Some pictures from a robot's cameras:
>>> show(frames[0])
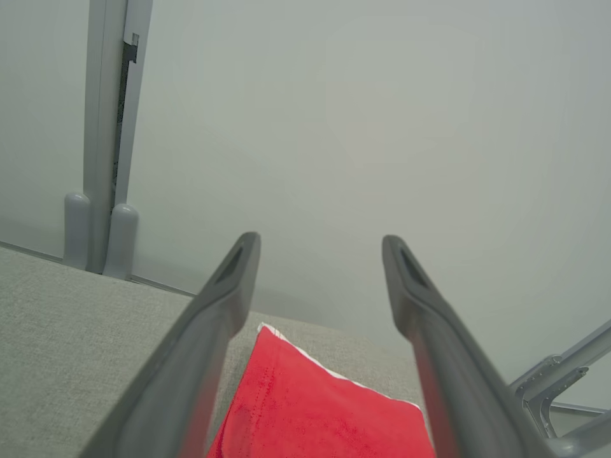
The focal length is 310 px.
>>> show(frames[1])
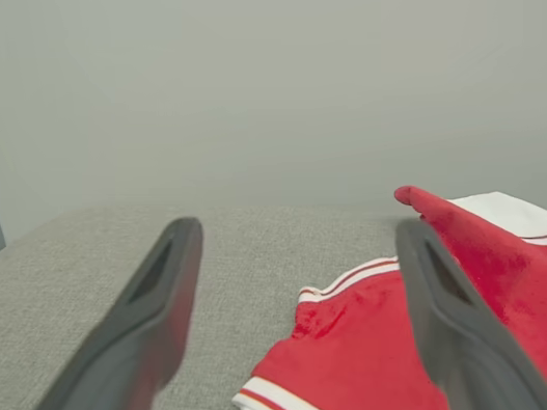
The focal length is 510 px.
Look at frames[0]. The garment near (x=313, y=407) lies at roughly 20.1cm from the camera.
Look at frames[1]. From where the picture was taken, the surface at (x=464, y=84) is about 64.9cm away.
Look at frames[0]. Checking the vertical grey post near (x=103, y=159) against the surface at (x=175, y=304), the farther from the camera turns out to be the vertical grey post near (x=103, y=159).
